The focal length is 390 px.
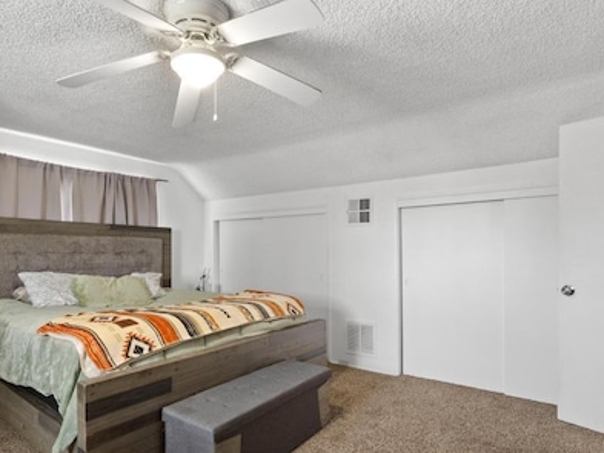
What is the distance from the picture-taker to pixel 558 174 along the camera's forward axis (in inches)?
128

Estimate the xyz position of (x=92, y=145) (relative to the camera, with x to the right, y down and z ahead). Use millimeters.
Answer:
(-2202, -838, 4031)

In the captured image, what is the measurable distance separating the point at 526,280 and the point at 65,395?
3561 mm

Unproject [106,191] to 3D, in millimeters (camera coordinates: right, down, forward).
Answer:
(-2189, -379, 4258)

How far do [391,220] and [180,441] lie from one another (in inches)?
118

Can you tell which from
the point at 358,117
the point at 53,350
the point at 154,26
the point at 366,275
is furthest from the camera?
the point at 366,275

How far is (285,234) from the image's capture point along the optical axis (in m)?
4.97

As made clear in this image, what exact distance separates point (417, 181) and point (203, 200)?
9.80ft

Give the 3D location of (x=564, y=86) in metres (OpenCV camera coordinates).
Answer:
(1.69, -0.89, 2.68)

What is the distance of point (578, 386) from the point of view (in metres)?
2.80

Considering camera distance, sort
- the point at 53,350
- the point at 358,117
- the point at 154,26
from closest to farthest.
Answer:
the point at 154,26
the point at 53,350
the point at 358,117

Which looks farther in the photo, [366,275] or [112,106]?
[366,275]

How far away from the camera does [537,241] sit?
11.2ft

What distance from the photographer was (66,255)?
3778 mm

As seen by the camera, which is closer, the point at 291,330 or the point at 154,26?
the point at 154,26

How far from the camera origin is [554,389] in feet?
10.6

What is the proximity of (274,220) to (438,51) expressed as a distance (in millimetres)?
3176

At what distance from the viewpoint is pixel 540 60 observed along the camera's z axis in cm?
235

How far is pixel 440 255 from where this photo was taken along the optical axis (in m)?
3.95

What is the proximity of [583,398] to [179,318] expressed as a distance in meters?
2.88

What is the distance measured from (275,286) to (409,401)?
229 cm

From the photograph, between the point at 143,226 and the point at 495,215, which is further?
the point at 143,226

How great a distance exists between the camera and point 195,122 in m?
3.38
